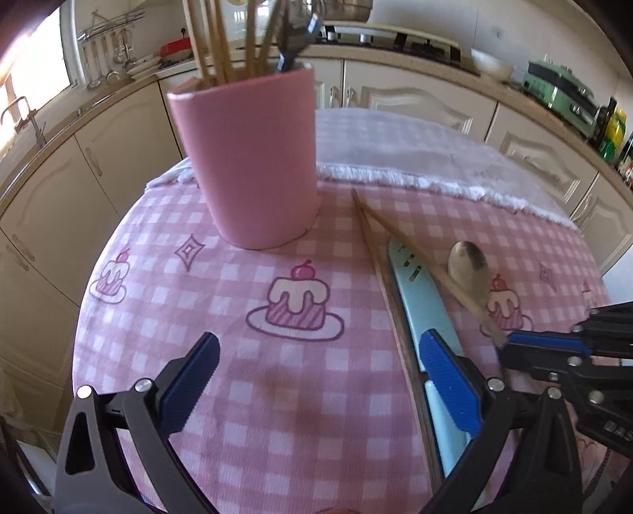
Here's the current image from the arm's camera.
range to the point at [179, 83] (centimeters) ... 64
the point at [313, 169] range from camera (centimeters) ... 15
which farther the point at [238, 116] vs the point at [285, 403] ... point at [285, 403]
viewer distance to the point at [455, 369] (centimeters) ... 8
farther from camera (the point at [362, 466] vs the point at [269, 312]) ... point at [269, 312]
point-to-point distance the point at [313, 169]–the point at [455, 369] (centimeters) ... 13
